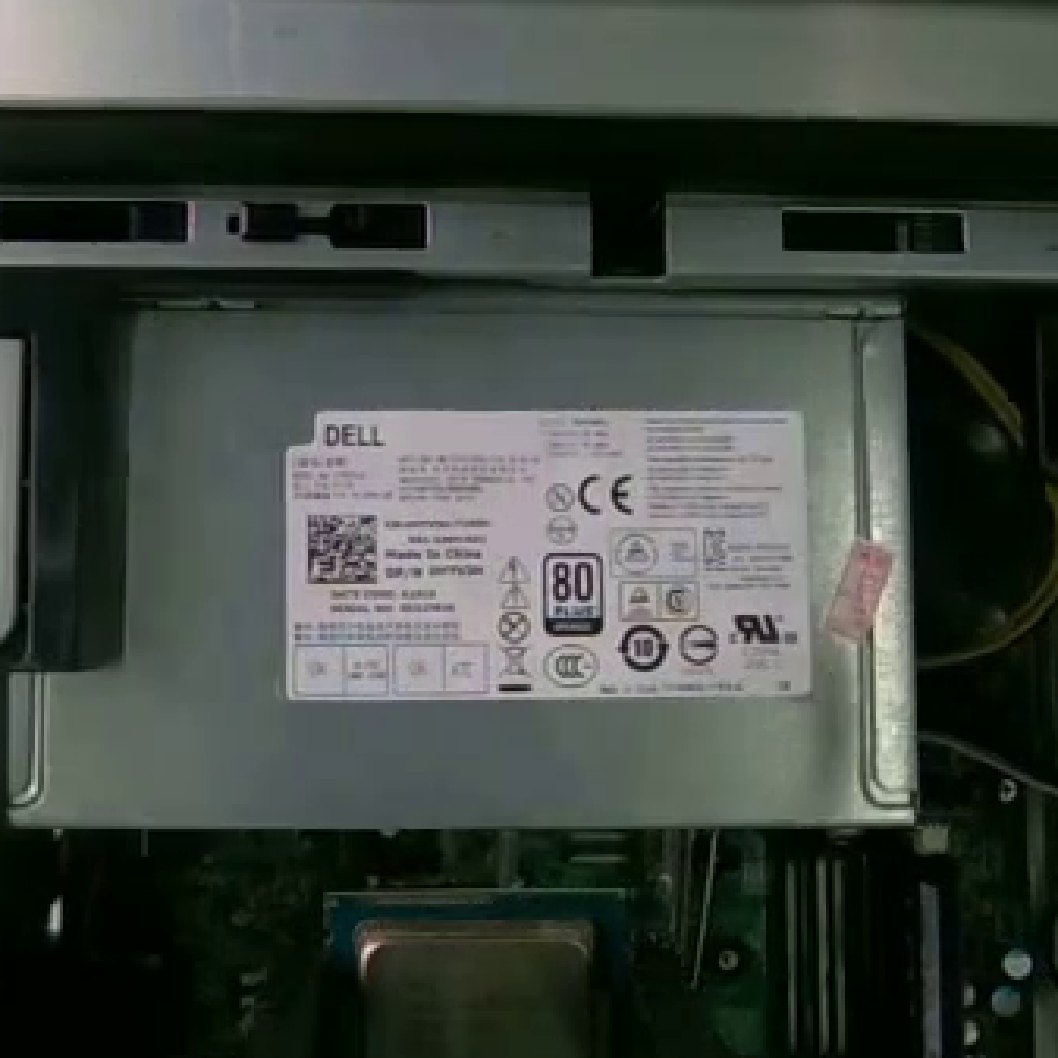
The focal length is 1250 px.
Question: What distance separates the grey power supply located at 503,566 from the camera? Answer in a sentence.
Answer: The z-distance from the camera to the grey power supply located at 503,566 is 184 millimeters.

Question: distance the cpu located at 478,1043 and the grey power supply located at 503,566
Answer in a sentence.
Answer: The actual distance between the cpu located at 478,1043 and the grey power supply located at 503,566 is close to 66 millimeters.

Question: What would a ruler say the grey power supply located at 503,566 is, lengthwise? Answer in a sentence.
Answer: From one end to the other, the grey power supply located at 503,566 is roughly 116 millimeters.

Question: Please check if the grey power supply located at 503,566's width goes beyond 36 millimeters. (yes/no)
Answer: Yes

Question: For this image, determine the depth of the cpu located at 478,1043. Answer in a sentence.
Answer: Looking through the camera, the cpu located at 478,1043 is about 150 millimeters away.

